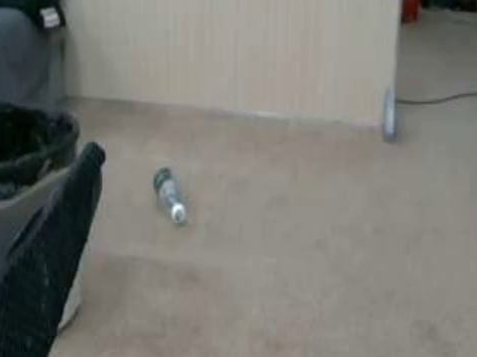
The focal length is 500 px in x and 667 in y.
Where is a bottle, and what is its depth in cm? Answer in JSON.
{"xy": [166, 186], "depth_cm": 121.5}
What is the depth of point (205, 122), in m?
1.737
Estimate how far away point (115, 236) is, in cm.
111.9
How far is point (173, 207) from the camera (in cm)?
115.8
